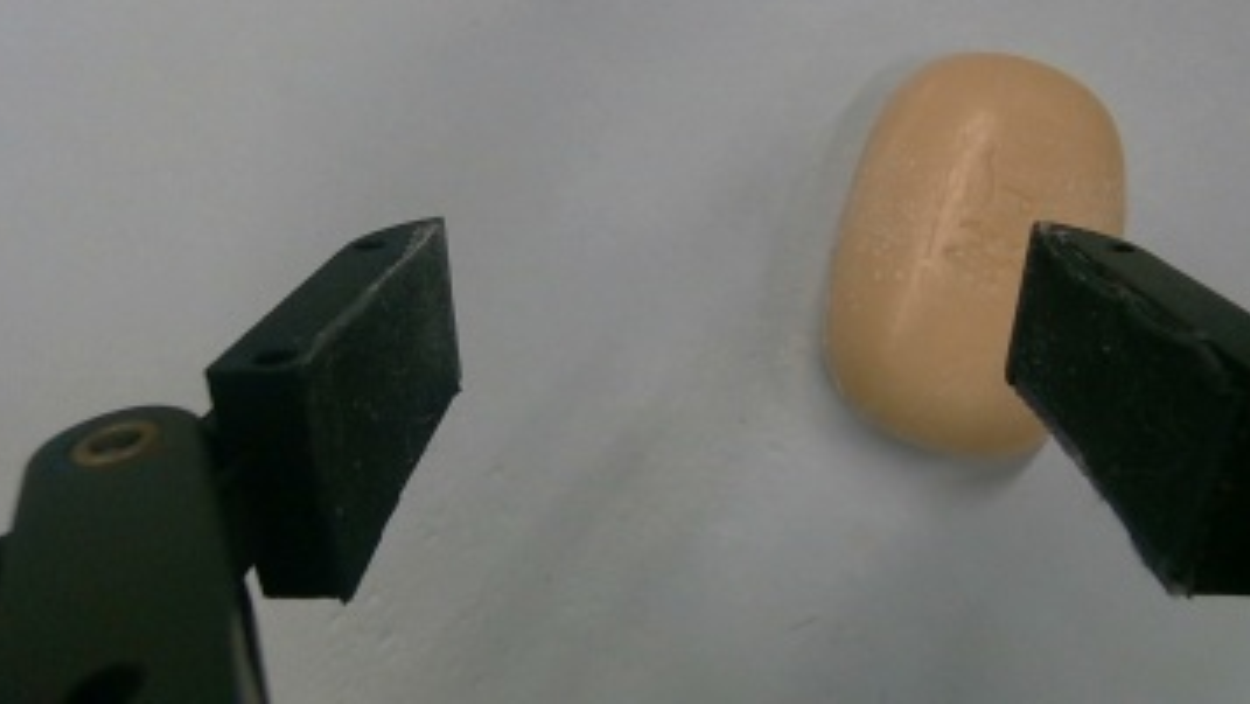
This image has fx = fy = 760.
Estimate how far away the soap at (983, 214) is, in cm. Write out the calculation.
Physical span: about 8.9 cm
Edges: (900, 440), (1038, 65)
Span in the image = sqrt((1038 - 900)^2 + (440 - 65)^2) = 400 px
Depth = focal length * physical span / span in the image = 760 * 8.9 / 400 = 16.9 cm
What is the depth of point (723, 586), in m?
0.165
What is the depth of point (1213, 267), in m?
0.180
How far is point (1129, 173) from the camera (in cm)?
18.7
